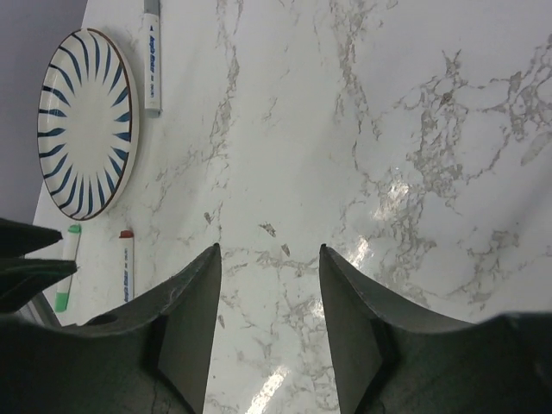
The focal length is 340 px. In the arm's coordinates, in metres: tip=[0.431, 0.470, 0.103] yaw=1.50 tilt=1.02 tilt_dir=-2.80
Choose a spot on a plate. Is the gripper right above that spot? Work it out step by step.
Plate: at (89, 122)
Where the gripper would land: (339, 243)
Error right in the picture ≈ -0.291 m
Error up in the picture ≈ 0.125 m
Picture right, in the arm's axes = (cos(yaw), sin(yaw)) = (cos(1.50), sin(1.50)) = (0.071, 0.997)
Picture up, in the arm's axes = (-sin(yaw), cos(yaw)) = (-0.997, 0.071)
Move = error right × picture right + error up × picture up = -0.291 × (0.071, 0.997) + 0.125 × (-0.997, 0.071) = (-0.145, -0.281) m
Goal = tip + move = (0.431, 0.470) + (-0.145, -0.281) = (0.286, 0.189) m
Length of the move = √((-0.145)² + (-0.281)²) = 0.316 m
Lined up (within 0.02 m)? 0.316 ≥ 0.02, so no
